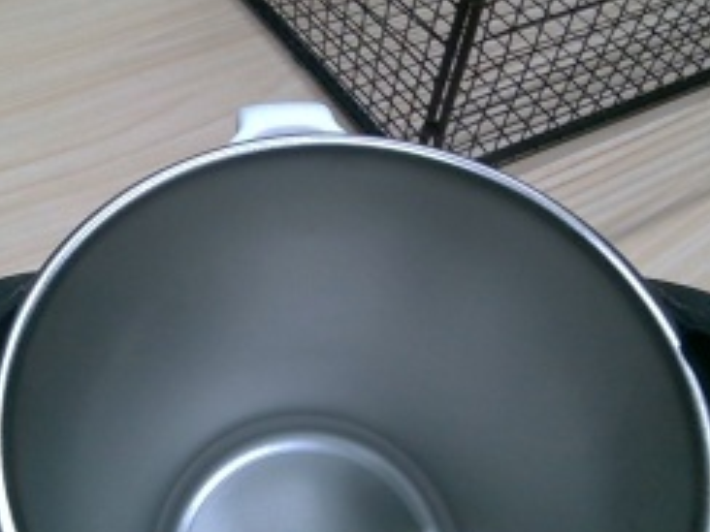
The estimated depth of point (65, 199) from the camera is 9.4 inches.
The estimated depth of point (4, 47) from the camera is 11.5 inches.
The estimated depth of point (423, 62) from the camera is 11.4 inches.
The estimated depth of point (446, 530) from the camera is 4.2 inches.
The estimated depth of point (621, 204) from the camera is 10.6 inches.
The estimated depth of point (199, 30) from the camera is 12.4 inches.
